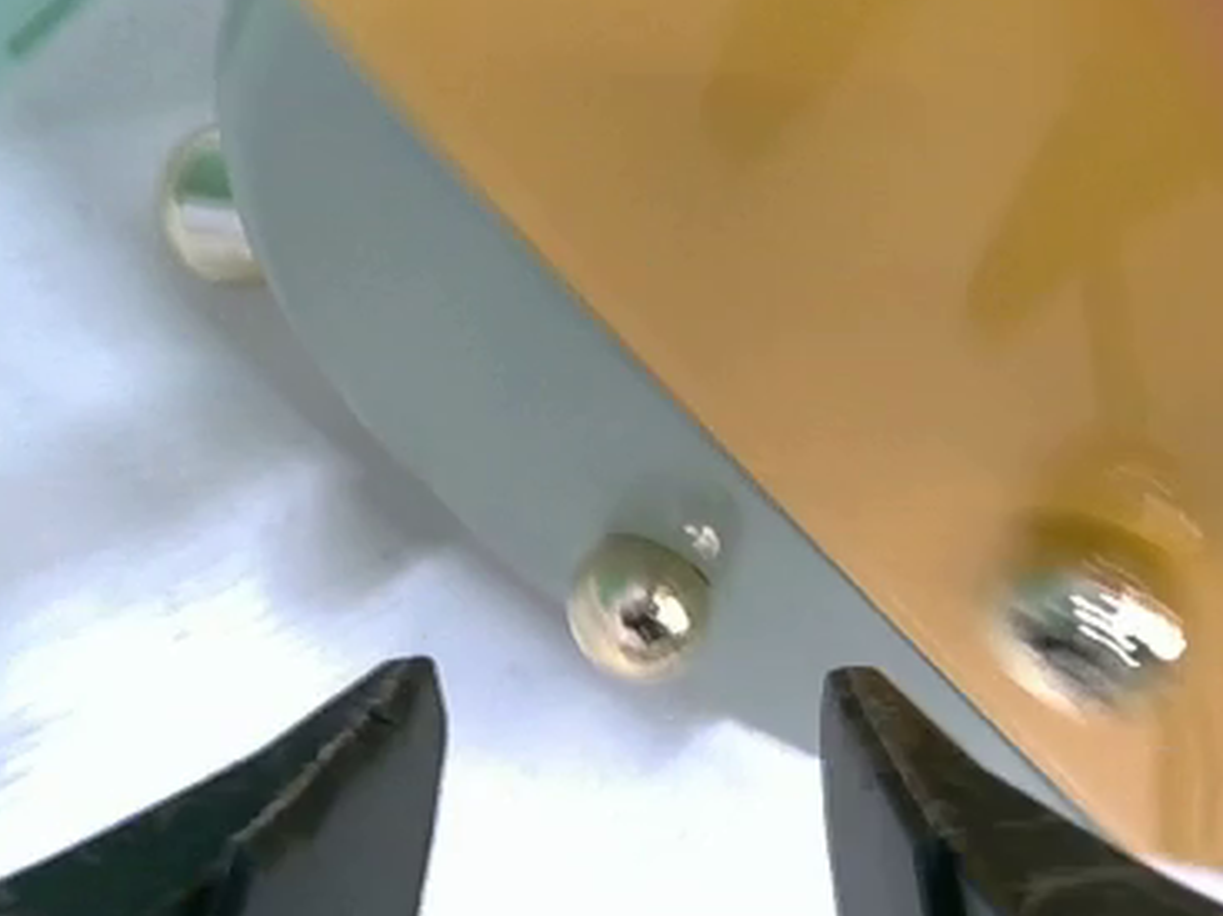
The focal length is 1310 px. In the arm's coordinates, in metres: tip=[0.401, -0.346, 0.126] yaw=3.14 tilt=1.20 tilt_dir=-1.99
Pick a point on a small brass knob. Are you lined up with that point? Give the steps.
Small brass knob: at (634, 607)
Going straight down, the gripper lands at: (221, 699)
Gap right in the image ≈ 0.035 m
Gap up in the image ≈ 0.013 m
Image right, in the arm's axes = (cos(yaw), sin(yaw)) = (cos(3.14), sin(3.14)) = (-1.000, 0.002)
Image up, in the arm's axes = (-sin(yaw), cos(yaw)) = (-0.002, -1.000)
Move = gap right × image right + gap up × image up = 0.035 × (-1.000, 0.002) + 0.013 × (-0.002, -1.000) = (-0.035, -0.013) m
Goal = tip + move = (0.401, -0.346) + (-0.035, -0.013) = (0.366, -0.359) m
Distance to move = √((-0.035)² + (-0.013)²) = 0.037 m
Lined up (within 0.02 m)? 0.037 ≥ 0.02, so no
